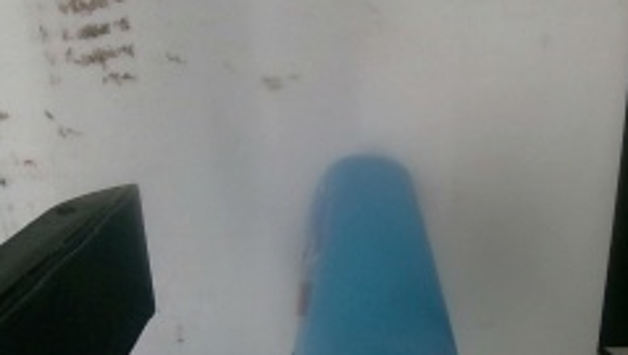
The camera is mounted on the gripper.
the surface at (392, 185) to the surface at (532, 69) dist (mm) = 85
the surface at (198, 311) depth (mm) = 300
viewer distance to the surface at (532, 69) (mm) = 248
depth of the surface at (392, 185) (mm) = 234
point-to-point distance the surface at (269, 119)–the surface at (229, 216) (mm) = 53
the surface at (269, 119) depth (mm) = 264
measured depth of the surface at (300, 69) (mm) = 256
